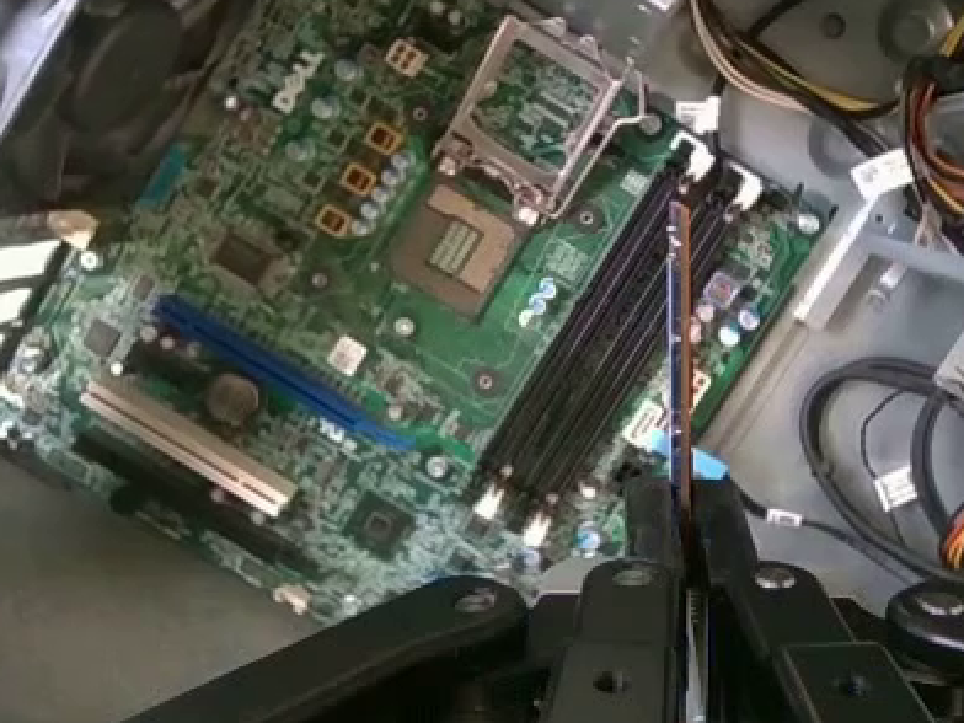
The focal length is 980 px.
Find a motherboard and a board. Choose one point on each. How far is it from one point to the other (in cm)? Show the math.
Motherboard: at (362, 375), depth ~ 37.9 cm
Board: at (335, 92), depth ~ 37.0 cm
Offset in the image plane ~ 10.9 cm
Depth offset = 37.9 - 37.0 = 0.9 cm
Total distance = sqrt(offset in the image plane**2 + depth offset**2) = sqrt(10.9**2 + 0.9**2) = 10.9 cm
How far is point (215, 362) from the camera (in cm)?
37.7
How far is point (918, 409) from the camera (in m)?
0.398
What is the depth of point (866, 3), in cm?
37.9
